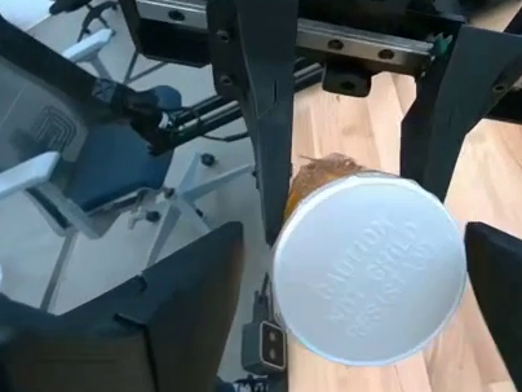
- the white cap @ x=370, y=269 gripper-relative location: right by 0.001m, down by 0.001m and back by 0.013m
